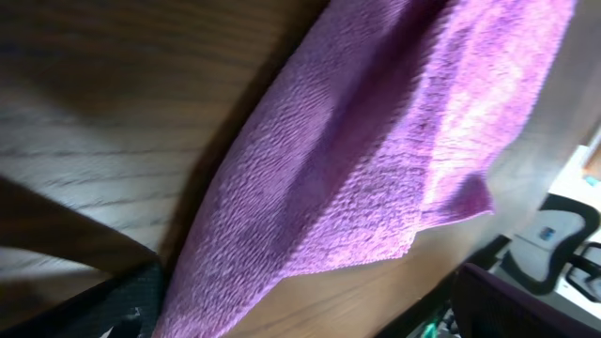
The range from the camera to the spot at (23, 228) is 0.069 m.
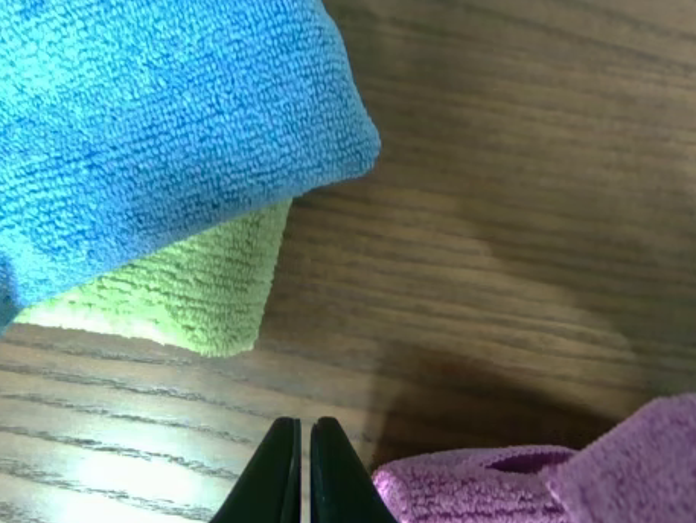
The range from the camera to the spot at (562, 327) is 0.180 m.
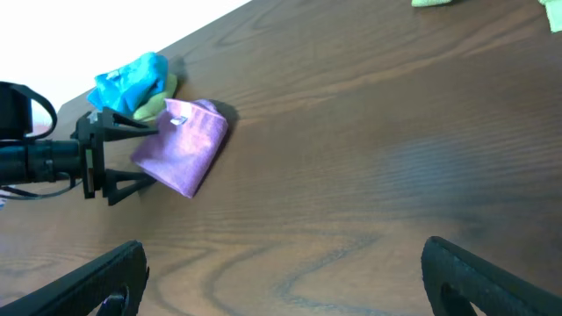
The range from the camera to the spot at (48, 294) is 0.061 m.
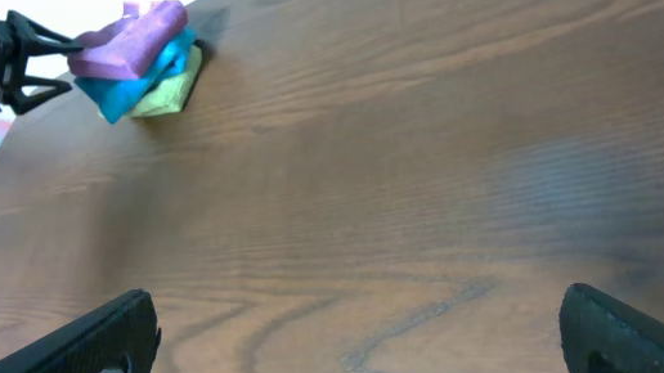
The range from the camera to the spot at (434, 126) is 0.330 m.
